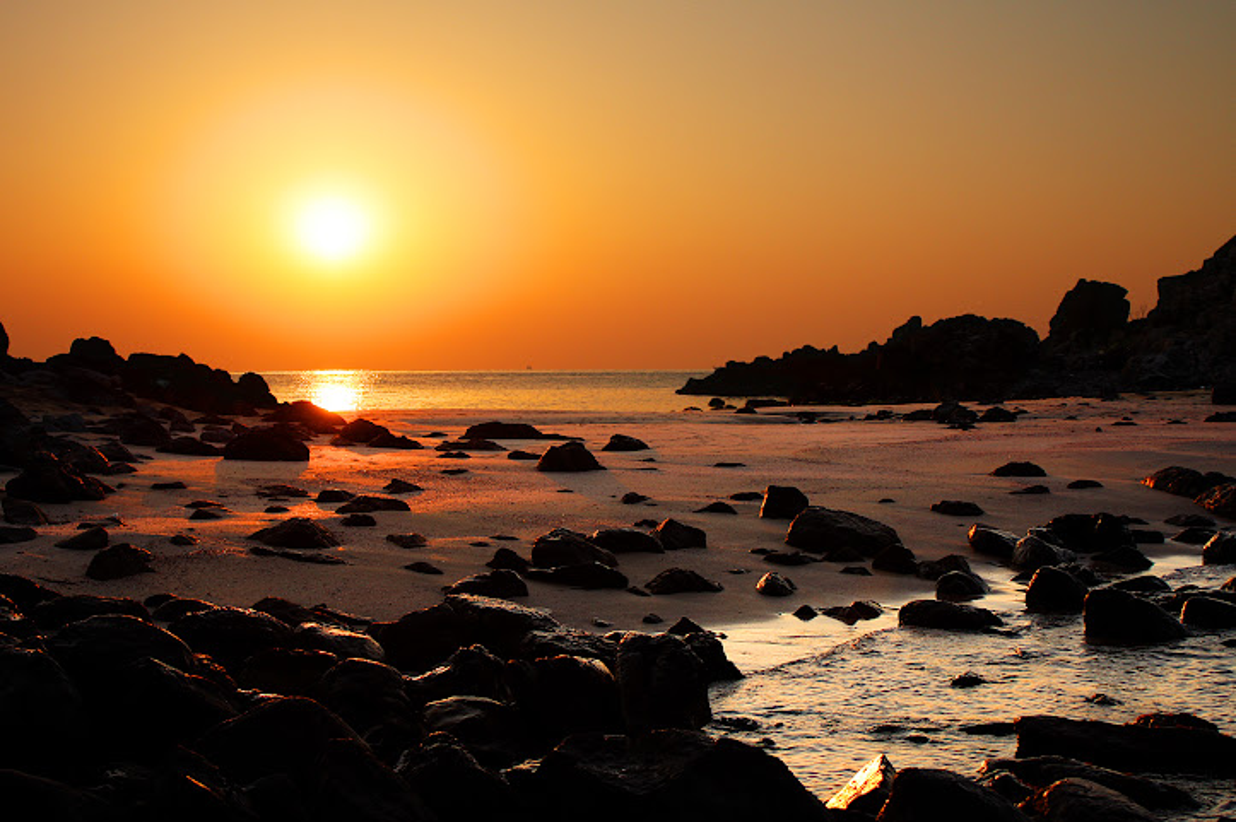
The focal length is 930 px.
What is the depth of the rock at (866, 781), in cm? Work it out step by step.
Edge pixels: (828, 809), (885, 754)
Real size ~ 31.4 cm
Apparent size = sqrt((885 - 828)**2 + (809 - 754)**2) = 79 px
Depth = focal length * real size / apparent size = 930 * 31.4 / 79 = 369.6 cm
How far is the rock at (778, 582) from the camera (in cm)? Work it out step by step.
Edge pixels: (755, 586), (797, 588)
Real size ~ 34.7 cm
Apparent size = sqrt((797 - 755)**2 + (588 - 586)**2) = 42 px
Depth = focal length * real size / apparent size = 930 * 34.7 / 42 = 768.4 cm
